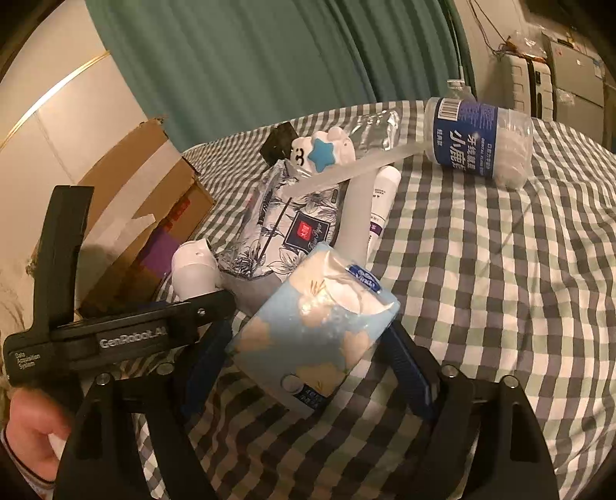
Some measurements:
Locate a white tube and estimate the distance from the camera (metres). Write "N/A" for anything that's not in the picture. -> [380, 199], 0.15 meters
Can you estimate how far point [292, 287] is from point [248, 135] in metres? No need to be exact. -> About 0.41 meters.
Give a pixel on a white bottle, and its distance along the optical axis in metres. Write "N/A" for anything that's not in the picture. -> [192, 270], 0.17 meters
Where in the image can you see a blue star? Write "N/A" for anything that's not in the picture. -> [322, 152]
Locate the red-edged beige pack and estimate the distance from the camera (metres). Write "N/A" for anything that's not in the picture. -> N/A
